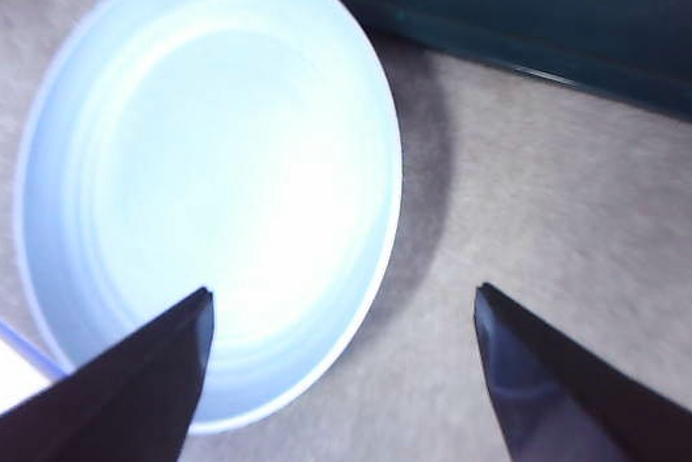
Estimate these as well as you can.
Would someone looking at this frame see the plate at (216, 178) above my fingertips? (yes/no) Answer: Yes.
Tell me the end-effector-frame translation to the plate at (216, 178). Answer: It's 59 millimeters left, 34 millimeters down and 148 millimeters forward.
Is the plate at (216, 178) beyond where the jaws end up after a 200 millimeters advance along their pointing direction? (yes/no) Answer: No
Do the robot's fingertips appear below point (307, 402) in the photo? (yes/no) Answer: No.
